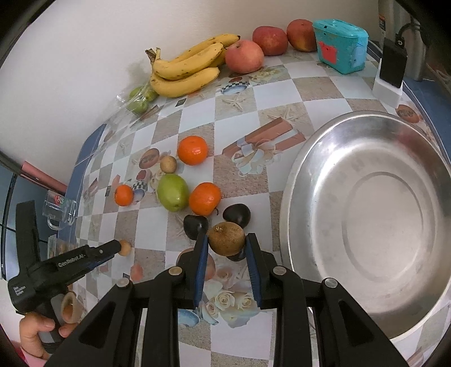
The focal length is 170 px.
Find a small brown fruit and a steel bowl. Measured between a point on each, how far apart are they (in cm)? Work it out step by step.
Small brown fruit: pixel (168, 164), depth ≈ 22.9 cm
Steel bowl: pixel (366, 214), depth ≈ 12.7 cm
Gap in the image plane ≈ 22.7 cm
Depth gap = 22.9 - 12.7 = 10.2 cm
Straight-line distance = sqrt(gap in the image plane^2 + depth gap^2) = sqrt(22.7^2 + 10.2^2) = 24.9 cm
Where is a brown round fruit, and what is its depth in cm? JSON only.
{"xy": [226, 238], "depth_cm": 11.3}
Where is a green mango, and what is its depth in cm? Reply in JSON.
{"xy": [172, 192], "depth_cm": 19.0}
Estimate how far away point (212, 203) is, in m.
0.17
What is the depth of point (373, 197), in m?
0.13
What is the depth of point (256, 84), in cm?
24.0
